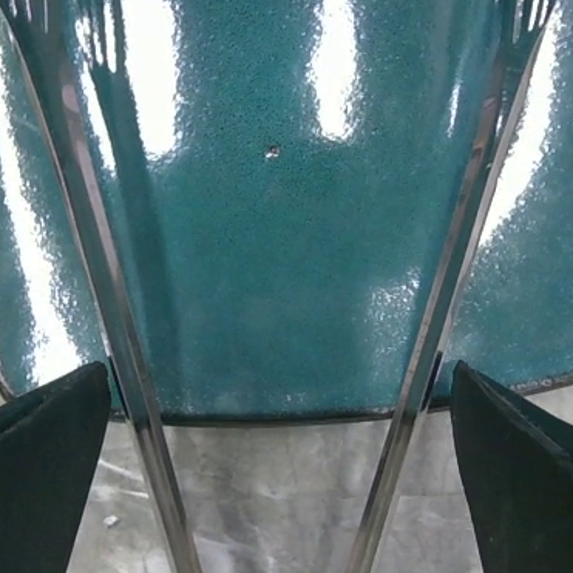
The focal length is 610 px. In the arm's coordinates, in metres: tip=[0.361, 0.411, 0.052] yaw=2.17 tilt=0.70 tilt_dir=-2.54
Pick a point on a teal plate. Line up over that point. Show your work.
Teal plate: at (291, 115)
Spot straight below the gripper: (277, 361)
Error right in the picture ≈ 0.003 m
Error up in the picture ≈ 0.065 m
Picture right, in the arm's axes = (cos(yaw), sin(yaw)) = (cos(2.17), sin(2.17)) = (-0.564, 0.826)
Picture up, in the arm's axes = (-sin(yaw), cos(yaw)) = (-0.826, -0.564)
Move = error right × picture right + error up × picture up = 0.003 × (-0.564, 0.826) + 0.065 × (-0.826, -0.564) = (-0.055, -0.034) m
Goal = tip + move = (0.361, 0.411) + (-0.055, -0.034) = (0.306, 0.377) m
Length of the move = √((-0.055)² + (-0.034)²) = 0.065 m
Lined up before the move (within 0.02 m)? 0.065 ≥ 0.02, so no
